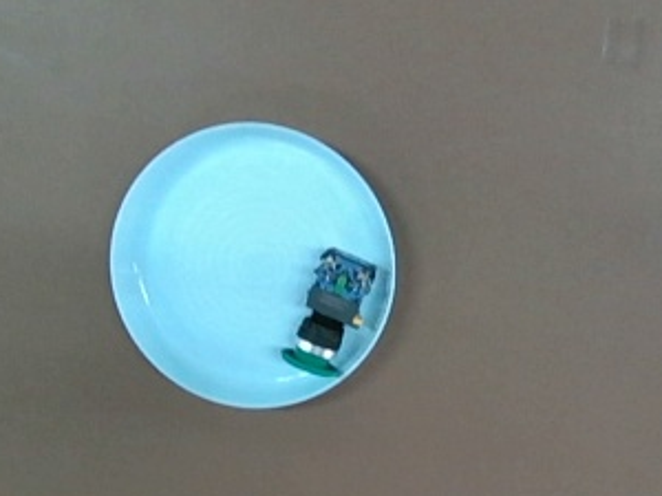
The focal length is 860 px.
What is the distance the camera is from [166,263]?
0.58 meters

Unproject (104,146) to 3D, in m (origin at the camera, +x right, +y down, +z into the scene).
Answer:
(-0.144, -0.065, 0.585)

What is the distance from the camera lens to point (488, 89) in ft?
1.77

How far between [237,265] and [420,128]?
149 mm

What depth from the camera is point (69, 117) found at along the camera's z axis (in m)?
0.59

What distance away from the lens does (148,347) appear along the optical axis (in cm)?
58.1

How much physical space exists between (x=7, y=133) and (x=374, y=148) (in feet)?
0.79

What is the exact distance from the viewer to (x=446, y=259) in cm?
55.6

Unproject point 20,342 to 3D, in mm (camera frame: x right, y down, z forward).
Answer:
(-206, 65, 608)

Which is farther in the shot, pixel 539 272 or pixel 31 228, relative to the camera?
pixel 31 228

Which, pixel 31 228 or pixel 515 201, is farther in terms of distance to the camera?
pixel 31 228

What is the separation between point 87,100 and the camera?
584mm

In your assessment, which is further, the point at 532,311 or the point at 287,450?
the point at 287,450

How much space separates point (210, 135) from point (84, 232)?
11.1 centimetres

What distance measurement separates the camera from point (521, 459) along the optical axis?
560 mm

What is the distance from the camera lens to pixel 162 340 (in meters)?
0.59

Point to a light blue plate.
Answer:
(206, 248)

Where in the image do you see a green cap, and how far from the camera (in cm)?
[336, 309], 54.1 cm

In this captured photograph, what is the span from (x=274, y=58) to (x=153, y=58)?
0.08m
